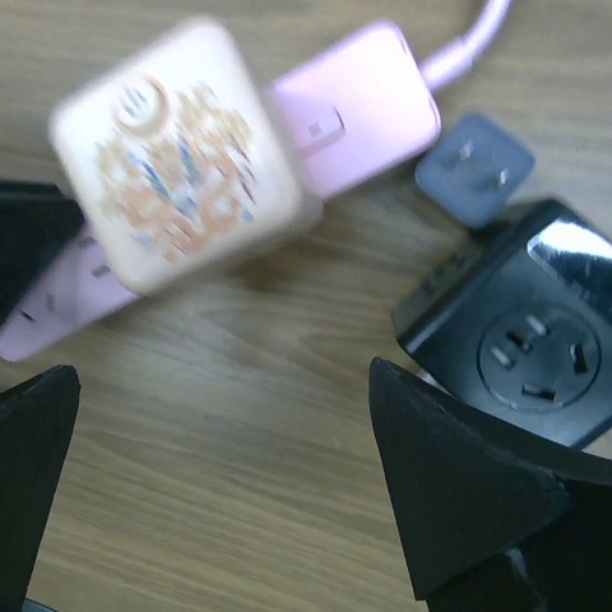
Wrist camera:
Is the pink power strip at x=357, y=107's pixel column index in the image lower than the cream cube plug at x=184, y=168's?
No

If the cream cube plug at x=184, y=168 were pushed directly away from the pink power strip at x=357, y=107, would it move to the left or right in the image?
Left

